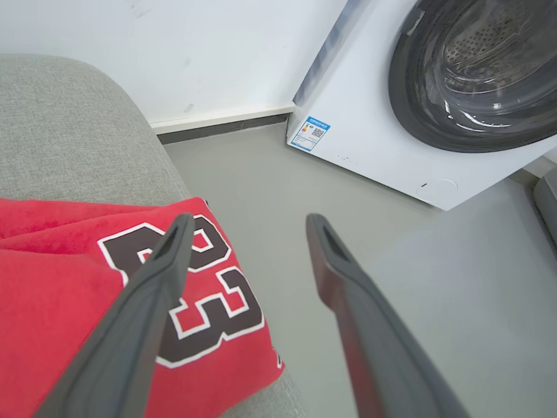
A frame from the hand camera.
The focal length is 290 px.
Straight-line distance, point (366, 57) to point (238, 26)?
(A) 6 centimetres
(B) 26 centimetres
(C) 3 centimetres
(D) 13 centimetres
(B)
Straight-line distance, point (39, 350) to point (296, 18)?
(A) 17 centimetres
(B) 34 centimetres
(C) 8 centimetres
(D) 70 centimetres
(D)
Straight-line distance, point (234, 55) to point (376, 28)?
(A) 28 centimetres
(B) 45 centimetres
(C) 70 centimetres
(A)
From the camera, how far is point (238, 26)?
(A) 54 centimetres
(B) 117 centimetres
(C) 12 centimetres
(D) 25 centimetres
(A)
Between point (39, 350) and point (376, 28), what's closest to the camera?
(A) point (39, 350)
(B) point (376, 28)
(A)
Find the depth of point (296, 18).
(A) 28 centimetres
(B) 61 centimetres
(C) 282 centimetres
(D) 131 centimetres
(B)
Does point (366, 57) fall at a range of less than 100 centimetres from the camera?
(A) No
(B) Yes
(B)
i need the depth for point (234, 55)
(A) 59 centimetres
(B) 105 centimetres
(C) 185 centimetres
(A)
